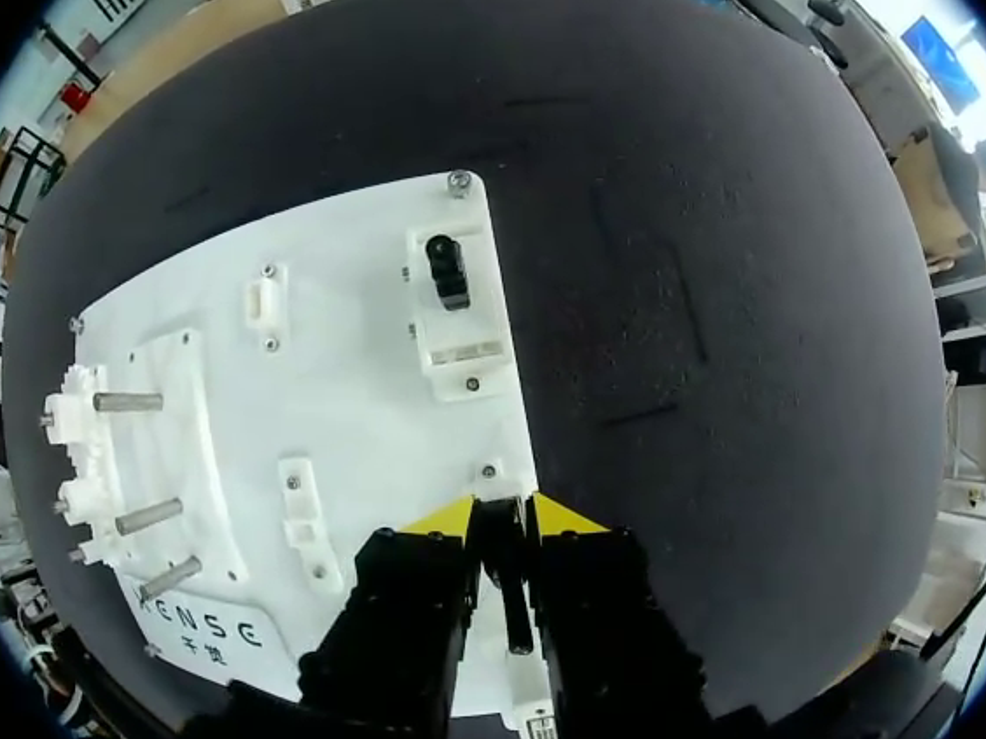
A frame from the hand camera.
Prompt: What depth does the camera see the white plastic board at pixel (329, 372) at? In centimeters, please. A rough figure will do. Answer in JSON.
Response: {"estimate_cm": 13}

